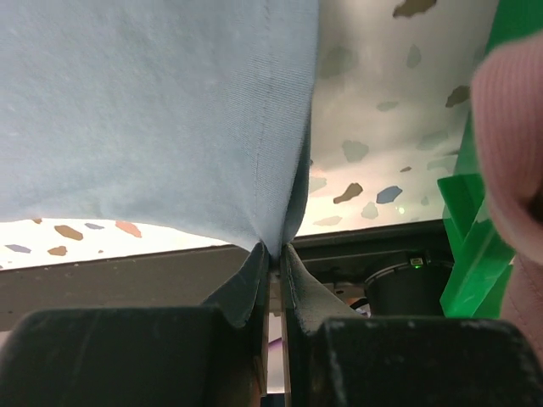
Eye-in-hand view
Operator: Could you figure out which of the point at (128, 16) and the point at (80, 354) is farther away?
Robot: point at (128, 16)
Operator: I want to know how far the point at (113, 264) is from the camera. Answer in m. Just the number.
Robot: 0.24
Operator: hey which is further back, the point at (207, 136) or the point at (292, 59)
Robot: point at (207, 136)
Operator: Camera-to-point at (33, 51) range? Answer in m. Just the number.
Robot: 0.12
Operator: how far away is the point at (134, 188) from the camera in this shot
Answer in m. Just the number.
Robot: 0.18
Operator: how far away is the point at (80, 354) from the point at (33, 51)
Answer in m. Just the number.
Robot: 0.13
